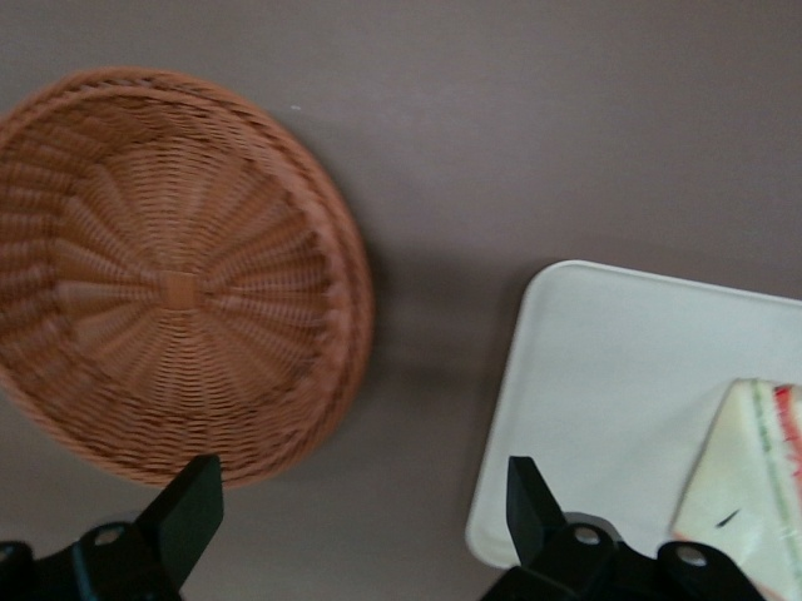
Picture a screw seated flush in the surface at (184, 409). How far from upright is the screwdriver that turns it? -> 1°
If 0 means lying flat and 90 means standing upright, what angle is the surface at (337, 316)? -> 60°
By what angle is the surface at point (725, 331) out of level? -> 0°
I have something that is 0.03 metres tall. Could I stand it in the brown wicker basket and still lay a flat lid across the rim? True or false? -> true
